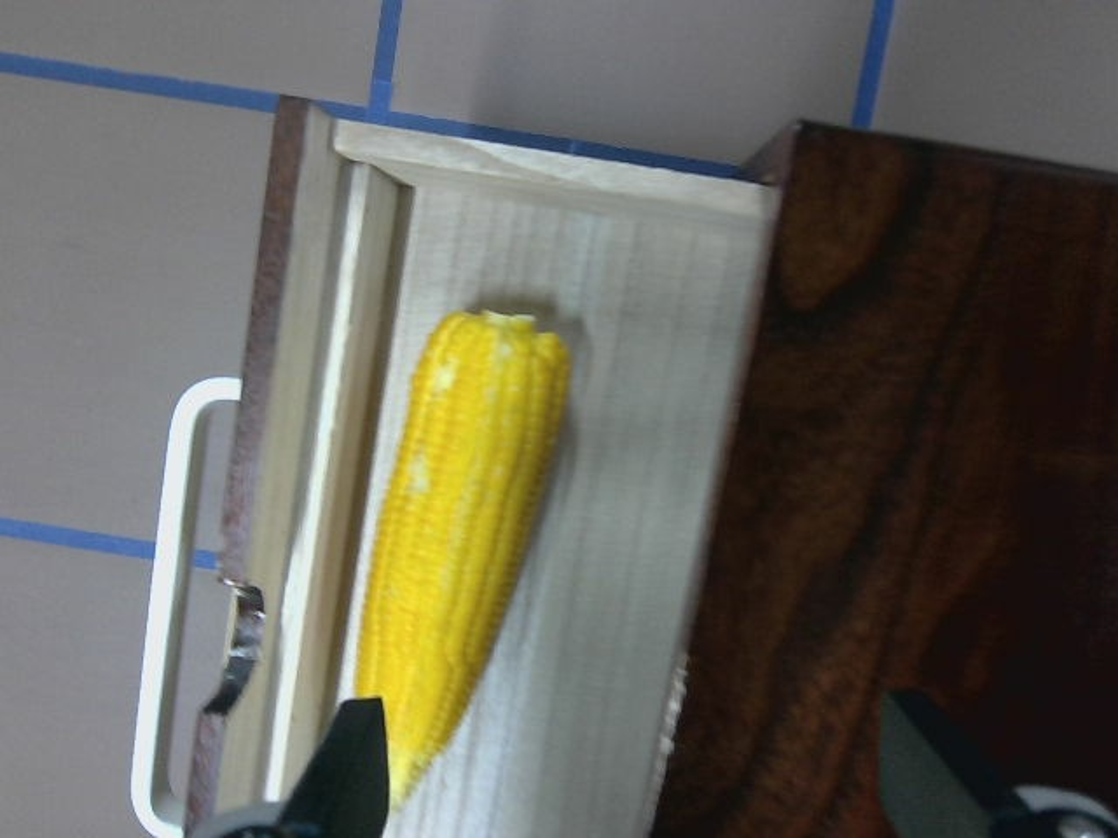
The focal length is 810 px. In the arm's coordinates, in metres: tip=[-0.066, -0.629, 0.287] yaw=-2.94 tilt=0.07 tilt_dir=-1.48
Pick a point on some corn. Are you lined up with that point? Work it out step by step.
Corn: at (491, 376)
Going straight down, the gripper lands at: (594, 538)
Gap right in the image ≈ -0.036 m
Gap up in the image ≈ 0.068 m
Image right, in the arm's axes = (cos(yaw), sin(yaw)) = (cos(-2.94), sin(-2.94)) = (-0.980, -0.200)
Image up, in the arm's axes = (-sin(yaw), cos(yaw)) = (0.200, -0.980)
Move = gap right × image right + gap up × image up = -0.036 × (-0.980, -0.200) + 0.068 × (0.200, -0.980) = (0.049, -0.059) m
Target = tip + move = (-0.066, -0.629) + (0.049, -0.059) = (-0.017, -0.688) m
Distance to move = √(0.049² + (-0.059)²) = 0.077 m
Lined up (within 0.02 m)? 0.077 ≥ 0.02, so no
